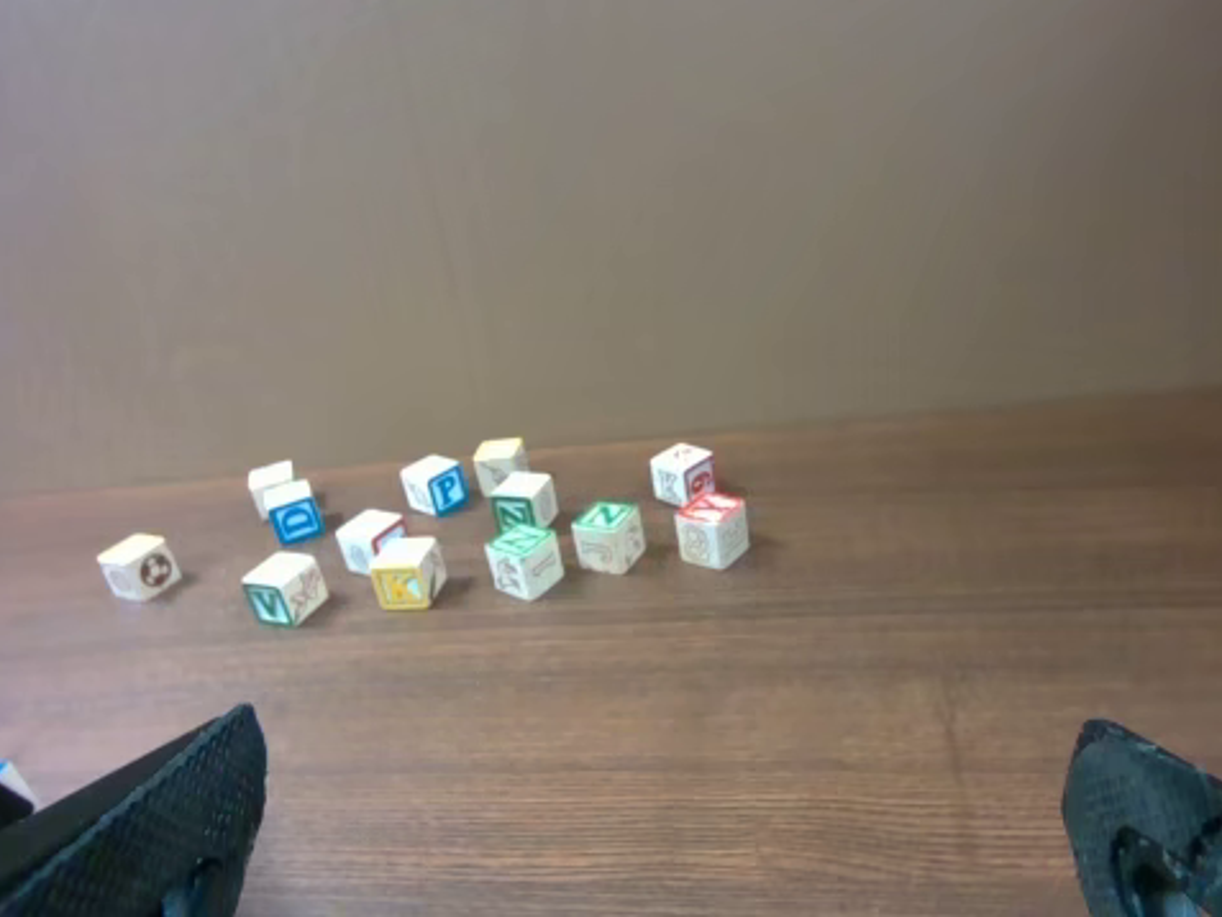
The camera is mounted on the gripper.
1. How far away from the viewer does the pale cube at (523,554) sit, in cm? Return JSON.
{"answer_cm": 45.8}
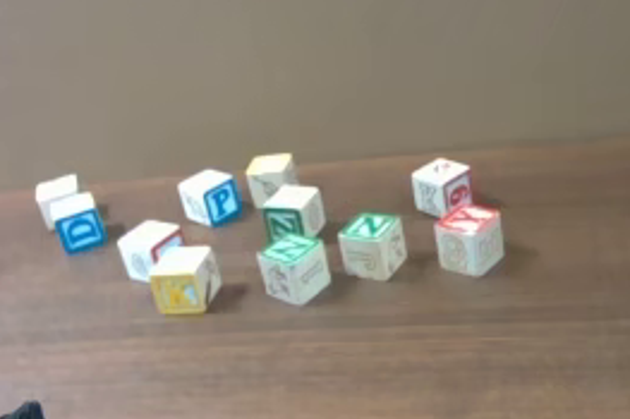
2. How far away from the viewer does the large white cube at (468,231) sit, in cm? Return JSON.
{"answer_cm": 46.0}
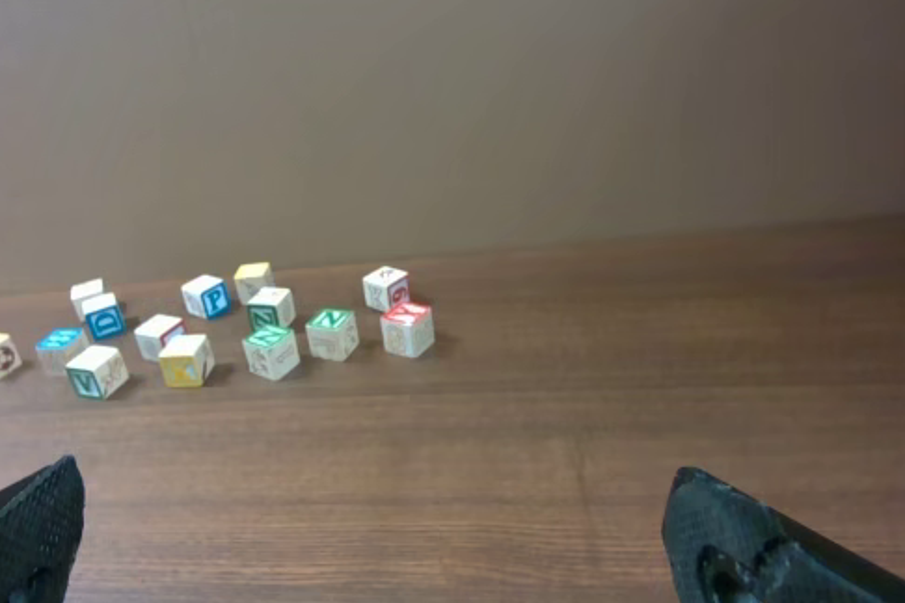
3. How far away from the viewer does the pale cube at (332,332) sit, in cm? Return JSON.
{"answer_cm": 46.8}
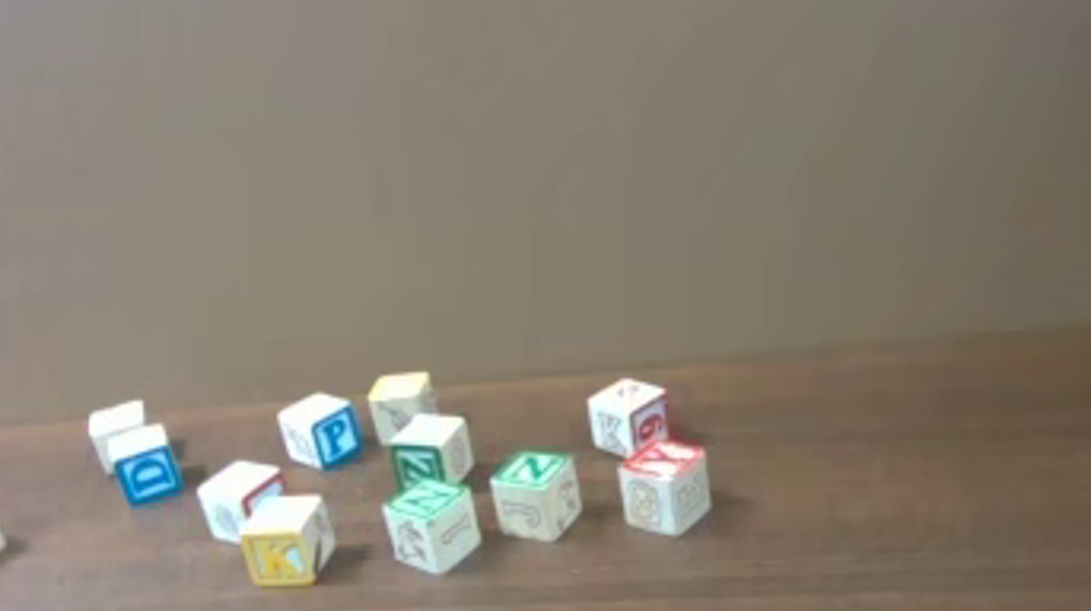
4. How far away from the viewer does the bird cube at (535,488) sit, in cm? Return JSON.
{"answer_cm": 46.8}
